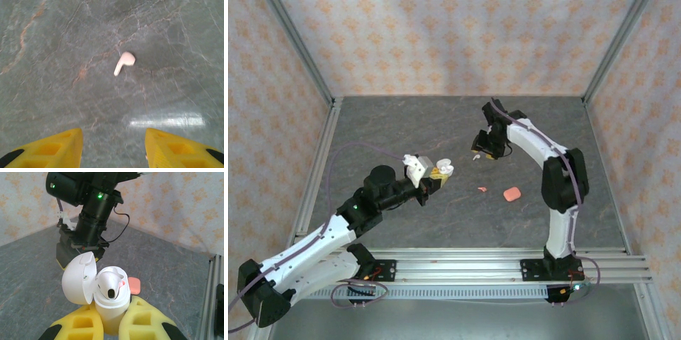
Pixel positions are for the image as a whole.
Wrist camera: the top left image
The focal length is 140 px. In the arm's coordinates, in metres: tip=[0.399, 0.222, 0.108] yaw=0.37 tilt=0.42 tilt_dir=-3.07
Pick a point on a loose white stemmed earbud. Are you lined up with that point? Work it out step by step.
Loose white stemmed earbud: at (124, 62)
Where the gripper would land: (141, 90)
Error right in the picture ~ -0.020 m
Error up in the picture ~ 0.035 m
Picture right, in the arm's axes = (cos(yaw), sin(yaw)) = (cos(0.37), sin(0.37)) = (0.932, 0.362)
Picture up, in the arm's axes = (-sin(yaw), cos(yaw)) = (-0.362, 0.932)
Move = error right * picture right + error up * picture up = -0.020 * (0.932, 0.362) + 0.035 * (-0.362, 0.932) = (-0.031, 0.025) m
Target = tip + move = (0.399, 0.222) + (-0.031, 0.025) = (0.368, 0.247) m
Length of the move = sqrt((-0.031)**2 + 0.025**2) = 0.040 m
Lined up (within 0.02 m)? 0.040 >= 0.02, so no
